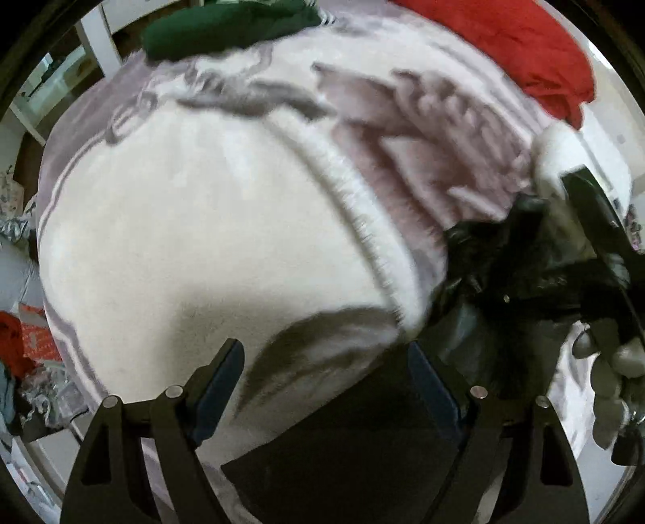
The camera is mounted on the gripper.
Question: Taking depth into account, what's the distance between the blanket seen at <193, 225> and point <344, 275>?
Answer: Best guess: 13.7 cm.

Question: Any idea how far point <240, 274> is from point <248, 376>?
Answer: About 8.2 cm apart.

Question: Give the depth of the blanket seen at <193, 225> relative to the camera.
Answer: The depth is 19.2 cm.

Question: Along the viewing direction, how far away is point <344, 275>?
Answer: Roughly 20.4 cm from the viewpoint.

